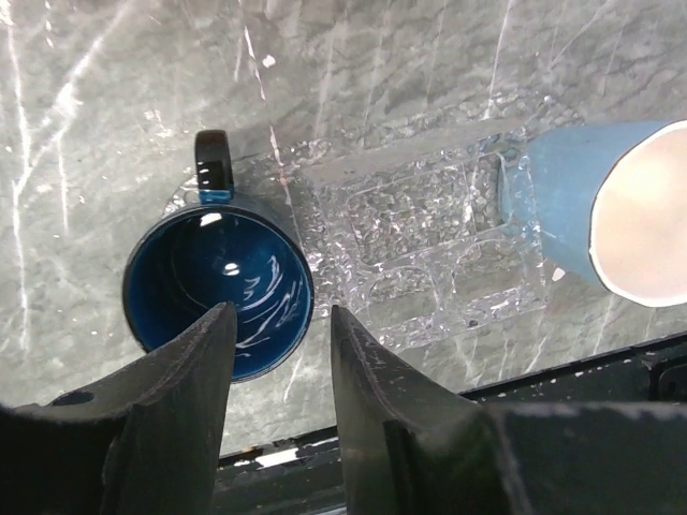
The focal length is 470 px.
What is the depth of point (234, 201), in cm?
22.0
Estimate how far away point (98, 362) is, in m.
0.316
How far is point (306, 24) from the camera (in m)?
0.271
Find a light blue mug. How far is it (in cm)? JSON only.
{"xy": [636, 192], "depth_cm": 25.5}
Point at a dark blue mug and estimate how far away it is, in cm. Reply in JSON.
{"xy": [218, 254], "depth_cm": 29.1}
